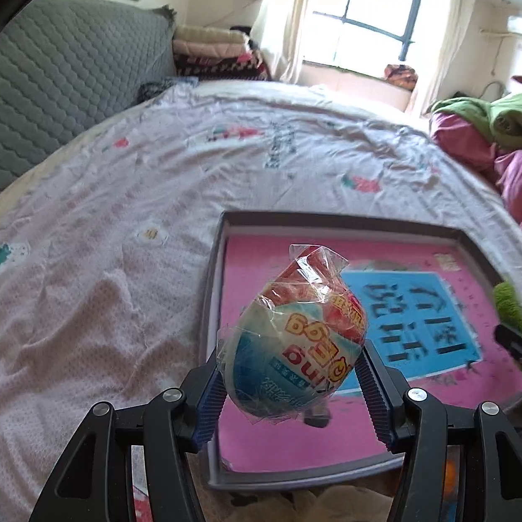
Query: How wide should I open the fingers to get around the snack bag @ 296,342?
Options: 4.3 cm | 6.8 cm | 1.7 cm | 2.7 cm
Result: 4.3 cm
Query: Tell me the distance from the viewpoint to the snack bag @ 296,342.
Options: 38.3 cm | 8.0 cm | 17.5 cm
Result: 8.0 cm
